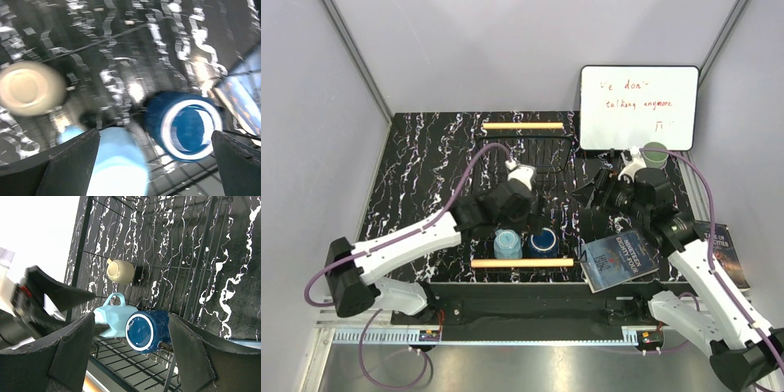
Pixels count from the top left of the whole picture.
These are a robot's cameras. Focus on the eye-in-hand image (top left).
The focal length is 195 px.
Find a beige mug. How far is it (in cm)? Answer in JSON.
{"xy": [28, 89], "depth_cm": 20.8}
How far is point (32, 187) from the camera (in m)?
0.069
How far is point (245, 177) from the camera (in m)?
0.095
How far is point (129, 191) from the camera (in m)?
0.188
